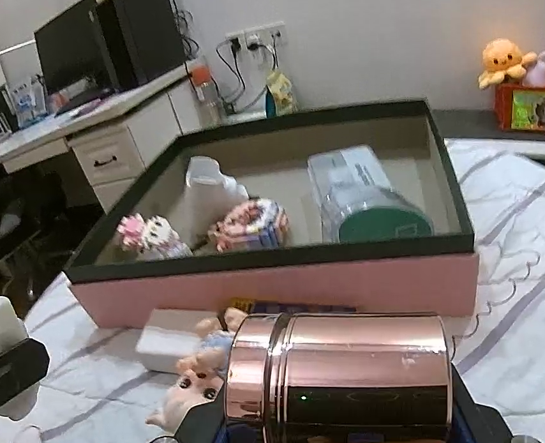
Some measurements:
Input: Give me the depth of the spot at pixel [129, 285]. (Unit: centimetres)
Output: about 25.2 centimetres
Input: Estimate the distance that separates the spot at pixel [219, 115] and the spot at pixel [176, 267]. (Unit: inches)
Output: about 54.7 inches
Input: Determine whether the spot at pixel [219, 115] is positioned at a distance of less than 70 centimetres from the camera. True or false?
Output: false
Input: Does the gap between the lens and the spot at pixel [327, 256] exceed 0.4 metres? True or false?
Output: false
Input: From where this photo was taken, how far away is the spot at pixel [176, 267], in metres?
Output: about 0.235 metres
